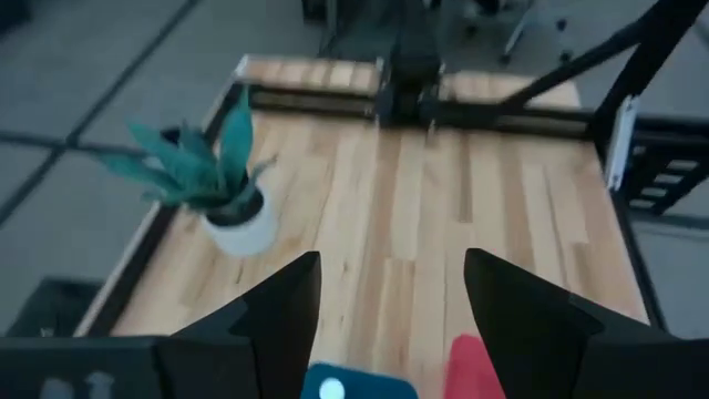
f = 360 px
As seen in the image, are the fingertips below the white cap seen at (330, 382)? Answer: no
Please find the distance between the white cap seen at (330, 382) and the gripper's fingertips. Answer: 13.0 inches
